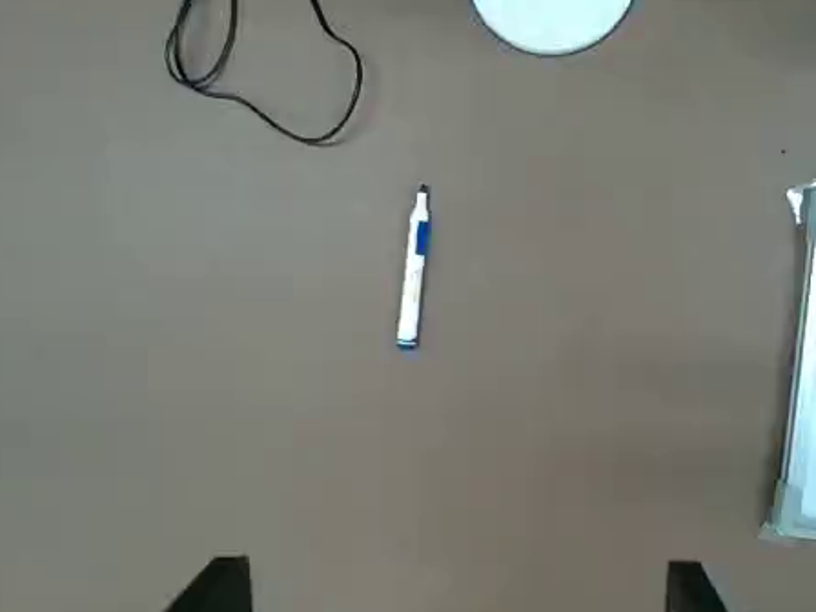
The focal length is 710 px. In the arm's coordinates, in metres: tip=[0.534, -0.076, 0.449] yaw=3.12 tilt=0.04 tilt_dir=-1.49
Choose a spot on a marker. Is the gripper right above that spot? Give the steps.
Marker: pixel (412, 270)
Spot straight below the gripper: (502, 358)
Error right in the picture ≈ -0.074 m
Error up in the picture ≈ 0.074 m
Picture right, in the arm's axes = (cos(yaw), sin(yaw)) = (cos(3.12), sin(3.12)) = (-1.000, 0.022)
Picture up, in the arm's axes = (-sin(yaw), cos(yaw)) = (-0.022, -1.000)
Move = error right × picture right + error up × picture up = -0.074 × (-1.000, 0.022) + 0.074 × (-0.022, -1.000) = (0.072, -0.076) m
New position = tip + move = (0.534, -0.076) + (0.072, -0.076) = (0.606, -0.152) m
Distance to move = √(0.072² + (-0.076)²) = 0.105 m
Lined up (within 0.02 m)? 0.105 ≥ 0.02, so no
